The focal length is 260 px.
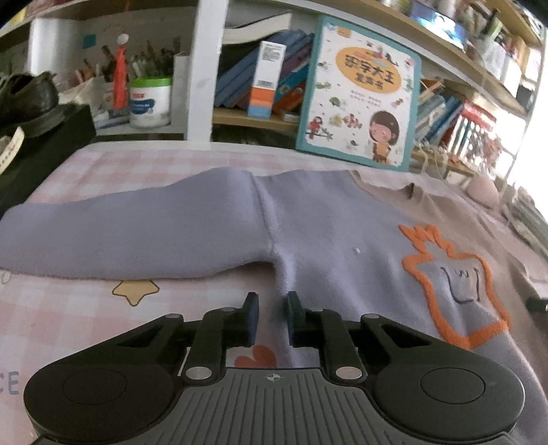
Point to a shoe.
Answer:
(29, 98)

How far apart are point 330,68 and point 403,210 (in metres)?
0.288

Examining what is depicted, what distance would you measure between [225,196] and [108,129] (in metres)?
0.380

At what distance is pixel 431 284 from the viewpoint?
20.1 centimetres

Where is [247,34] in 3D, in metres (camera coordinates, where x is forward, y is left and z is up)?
(0.335, 0.047, 0.344)

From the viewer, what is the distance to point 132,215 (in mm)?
221

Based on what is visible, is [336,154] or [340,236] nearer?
[340,236]

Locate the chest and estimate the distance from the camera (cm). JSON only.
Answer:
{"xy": [456, 281], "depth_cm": 20.8}

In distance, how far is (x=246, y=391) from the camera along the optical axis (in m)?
0.053

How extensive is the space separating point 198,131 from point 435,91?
1.921 ft

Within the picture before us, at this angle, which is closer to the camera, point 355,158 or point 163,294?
point 163,294

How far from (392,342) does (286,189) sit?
0.772 ft

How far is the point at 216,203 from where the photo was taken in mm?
233

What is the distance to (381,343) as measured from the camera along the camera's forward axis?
2.79 inches

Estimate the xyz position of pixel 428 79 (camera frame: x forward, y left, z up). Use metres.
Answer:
(0.492, -0.409, 0.417)

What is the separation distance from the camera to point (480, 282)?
8.67 inches

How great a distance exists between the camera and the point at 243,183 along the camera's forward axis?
26.7cm

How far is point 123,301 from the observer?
0.150 meters

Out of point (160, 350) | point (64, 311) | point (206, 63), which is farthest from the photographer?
point (206, 63)
